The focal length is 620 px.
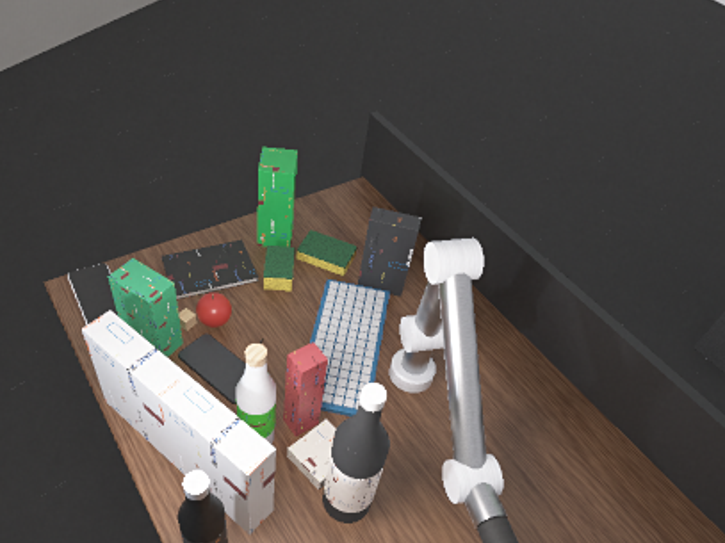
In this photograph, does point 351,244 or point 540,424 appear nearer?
point 540,424

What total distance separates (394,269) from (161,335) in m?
0.459

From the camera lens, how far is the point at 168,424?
85.1 cm

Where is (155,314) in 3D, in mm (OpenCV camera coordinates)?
(-339, 70, 995)

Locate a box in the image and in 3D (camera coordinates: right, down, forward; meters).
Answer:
(389, 250), at (0.049, -0.039, 1.189)

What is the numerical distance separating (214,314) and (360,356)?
0.909 feet

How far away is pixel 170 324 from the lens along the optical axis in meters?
1.048

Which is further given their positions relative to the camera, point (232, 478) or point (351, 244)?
point (351, 244)

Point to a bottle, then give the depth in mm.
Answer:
(357,458), 788 mm

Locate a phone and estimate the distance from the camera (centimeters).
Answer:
(93, 291), 116.5 centimeters

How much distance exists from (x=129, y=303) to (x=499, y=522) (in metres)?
0.664

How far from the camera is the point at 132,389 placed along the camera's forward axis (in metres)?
0.870

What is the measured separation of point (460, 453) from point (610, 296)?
1.697 meters

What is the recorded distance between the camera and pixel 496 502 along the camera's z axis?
2.773 ft

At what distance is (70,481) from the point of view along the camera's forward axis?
160.0 centimetres

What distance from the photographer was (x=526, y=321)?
1.219 m

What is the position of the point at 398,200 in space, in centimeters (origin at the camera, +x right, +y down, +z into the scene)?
(7.9, -16.1, 144.5)

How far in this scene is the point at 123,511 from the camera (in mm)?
1564

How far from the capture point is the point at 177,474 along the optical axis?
0.939m
